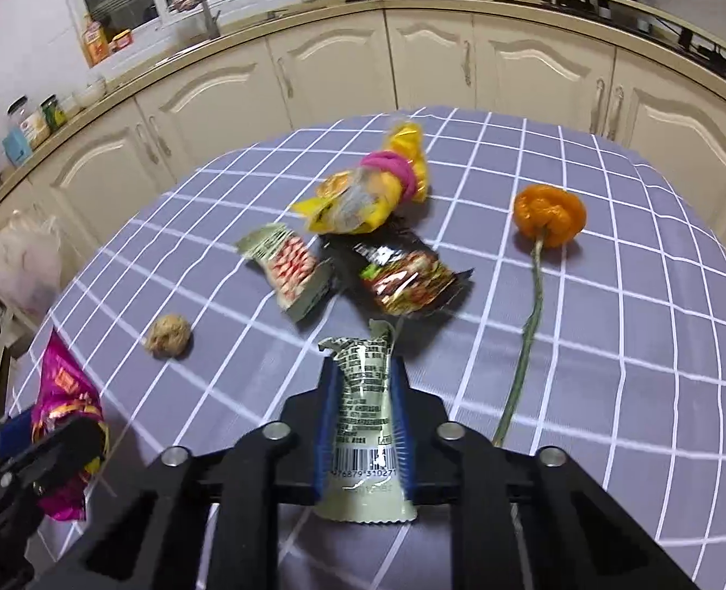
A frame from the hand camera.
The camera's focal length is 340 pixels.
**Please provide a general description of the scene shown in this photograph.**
A black gripper is positioned over a table in a kitchen, with a wrapper between its jaws. Several other small items, including wrappers and an orange flower-like object on a stem, lie on the table. Cabinets and a counter are visible in the background.

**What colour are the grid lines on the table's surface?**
White

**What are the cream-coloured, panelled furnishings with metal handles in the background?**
Kitchen cabinets

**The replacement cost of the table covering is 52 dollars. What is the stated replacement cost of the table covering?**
The stated replacement cost is 52 dollars.

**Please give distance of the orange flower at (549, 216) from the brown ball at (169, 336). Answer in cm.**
18.9

